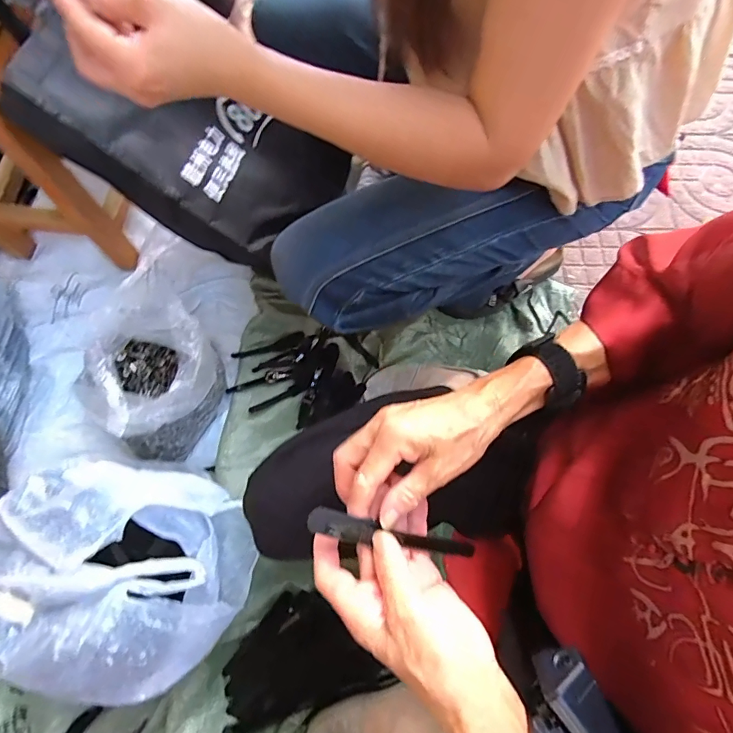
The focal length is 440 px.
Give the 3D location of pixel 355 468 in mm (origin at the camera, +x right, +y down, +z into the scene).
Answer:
(-8, 72, 307)

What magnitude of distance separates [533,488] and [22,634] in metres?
0.596

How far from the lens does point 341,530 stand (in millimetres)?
287

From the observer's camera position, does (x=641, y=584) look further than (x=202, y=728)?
No

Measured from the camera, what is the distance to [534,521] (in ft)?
1.206

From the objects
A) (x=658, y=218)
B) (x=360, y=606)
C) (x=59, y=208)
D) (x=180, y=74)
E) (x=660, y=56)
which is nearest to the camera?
(x=360, y=606)

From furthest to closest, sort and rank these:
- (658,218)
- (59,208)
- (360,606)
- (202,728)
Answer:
(658,218), (59,208), (202,728), (360,606)

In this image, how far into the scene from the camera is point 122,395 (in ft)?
1.882

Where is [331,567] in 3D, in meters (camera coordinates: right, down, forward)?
(-0.023, 0.136, 0.294)

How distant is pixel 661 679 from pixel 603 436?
0.478ft

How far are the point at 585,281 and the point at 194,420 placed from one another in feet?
2.372

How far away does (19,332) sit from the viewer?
714mm

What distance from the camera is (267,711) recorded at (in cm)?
56.0

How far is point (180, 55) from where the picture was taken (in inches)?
11.68

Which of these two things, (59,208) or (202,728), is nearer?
(202,728)

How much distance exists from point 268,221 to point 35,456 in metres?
0.516

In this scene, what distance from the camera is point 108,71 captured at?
30.6 cm

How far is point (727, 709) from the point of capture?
0.219m

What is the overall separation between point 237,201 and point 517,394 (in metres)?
0.502

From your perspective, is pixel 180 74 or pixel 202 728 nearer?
pixel 180 74

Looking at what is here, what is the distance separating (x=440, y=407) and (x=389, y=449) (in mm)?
47

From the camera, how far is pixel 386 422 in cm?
29.1

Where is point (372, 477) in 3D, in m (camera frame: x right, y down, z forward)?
(0.004, 0.073, 0.285)
